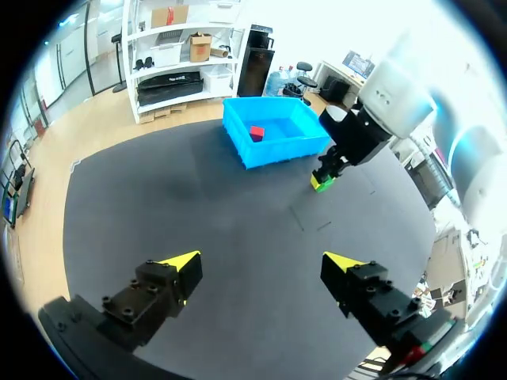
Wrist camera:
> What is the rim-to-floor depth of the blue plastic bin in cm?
Approximately 7 centimeters.
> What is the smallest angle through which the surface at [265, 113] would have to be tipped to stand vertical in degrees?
Approximately 6 degrees.
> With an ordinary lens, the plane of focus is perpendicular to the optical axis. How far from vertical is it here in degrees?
Approximately 56 degrees.
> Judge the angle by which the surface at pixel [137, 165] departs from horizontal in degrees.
Approximately 0 degrees.
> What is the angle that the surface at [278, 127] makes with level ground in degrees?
Approximately 2 degrees.
